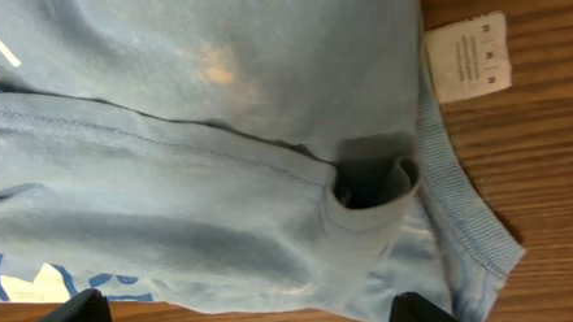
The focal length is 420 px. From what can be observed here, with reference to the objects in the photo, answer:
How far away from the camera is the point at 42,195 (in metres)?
0.18

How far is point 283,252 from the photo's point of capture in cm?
18.0

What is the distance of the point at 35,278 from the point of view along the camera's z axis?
0.23 metres

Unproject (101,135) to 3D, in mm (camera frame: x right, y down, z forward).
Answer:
(-70, -10, 154)

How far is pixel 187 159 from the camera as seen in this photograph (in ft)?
0.52

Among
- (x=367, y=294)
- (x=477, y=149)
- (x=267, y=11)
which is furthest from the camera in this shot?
(x=367, y=294)

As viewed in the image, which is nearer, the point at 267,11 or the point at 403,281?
the point at 267,11

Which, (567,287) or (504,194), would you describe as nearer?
(504,194)

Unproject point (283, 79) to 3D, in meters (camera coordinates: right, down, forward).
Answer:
(-0.001, -0.025, 0.131)

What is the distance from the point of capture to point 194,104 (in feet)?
0.47

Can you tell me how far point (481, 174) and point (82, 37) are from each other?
14.9 centimetres

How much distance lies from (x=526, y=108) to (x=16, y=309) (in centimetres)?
30.3

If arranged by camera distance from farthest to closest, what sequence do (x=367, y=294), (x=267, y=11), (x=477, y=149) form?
1. (x=367, y=294)
2. (x=477, y=149)
3. (x=267, y=11)

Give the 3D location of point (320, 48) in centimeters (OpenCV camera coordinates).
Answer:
(0.9, -3.2, 12.3)

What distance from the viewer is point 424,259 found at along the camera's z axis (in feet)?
0.56

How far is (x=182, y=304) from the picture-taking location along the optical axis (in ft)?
0.69

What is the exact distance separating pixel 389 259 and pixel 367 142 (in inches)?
2.27

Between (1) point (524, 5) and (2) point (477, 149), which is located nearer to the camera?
(1) point (524, 5)

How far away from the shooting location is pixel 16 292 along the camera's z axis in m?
0.23

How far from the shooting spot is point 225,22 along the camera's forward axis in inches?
4.71

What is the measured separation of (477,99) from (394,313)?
85 mm

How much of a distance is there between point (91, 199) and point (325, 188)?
0.10 metres

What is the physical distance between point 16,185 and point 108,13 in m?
0.10
